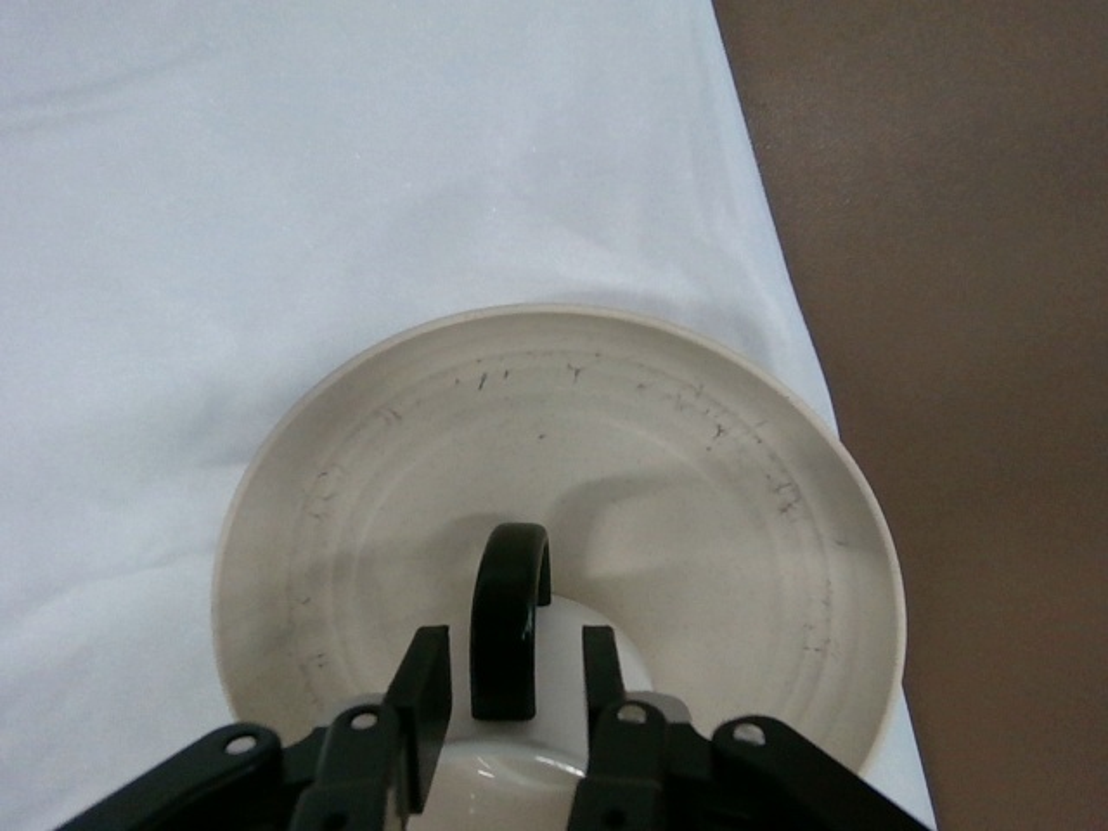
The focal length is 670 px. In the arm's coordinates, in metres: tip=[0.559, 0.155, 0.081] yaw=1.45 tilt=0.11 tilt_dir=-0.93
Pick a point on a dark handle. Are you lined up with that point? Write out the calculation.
Dark handle: pixel (509, 615)
Spot straight below the gripper: (514, 660)
Gap right in the image ~ -0.001 m
Gap up in the image ~ 0.009 m
Image right, in the arm's axes = (cos(yaw), sin(yaw)) = (cos(1.45), sin(1.45)) = (0.121, 0.993)
Image up, in the arm's axes = (-sin(yaw), cos(yaw)) = (-0.993, 0.121)
Move = gap right * image right + gap up * image up = -0.001 * (0.121, 0.993) + 0.009 * (-0.993, 0.121) = (-0.009, 0.000) m
New position = tip + move = (0.559, 0.155) + (-0.009, 0.000) = (0.550, 0.155) m
Distance to move = sqrt((-0.009)**2 + 0.000**2) = 0.009 m
Lined up (within 0.02 m)? 0.009 < 0.02, so yes
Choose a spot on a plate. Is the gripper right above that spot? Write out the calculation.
Plate: pixel (691, 470)
Spot straight below the gripper: (514, 660)
Gap right in the image ~ 0.052 m
Gap up in the image ~ 0.028 m
Image right, in the arm's axes = (cos(yaw), sin(yaw)) = (cos(1.45), sin(1.45)) = (0.121, 0.993)
Image up, in the arm's axes = (-sin(yaw), cos(yaw)) = (-0.993, 0.121)
Move = gap right * image right + gap up * image up = 0.052 * (0.121, 0.993) + 0.028 * (-0.993, 0.121) = (-0.022, 0.055) m
New position = tip + move = (0.559, 0.155) + (-0.022, 0.055) = (0.537, 0.210) m
Distance to move = sqrt((-0.022)**2 + 0.055**2) = 0.059 m
Lined up (within 0.02 m)? 0.059 >= 0.02, so no
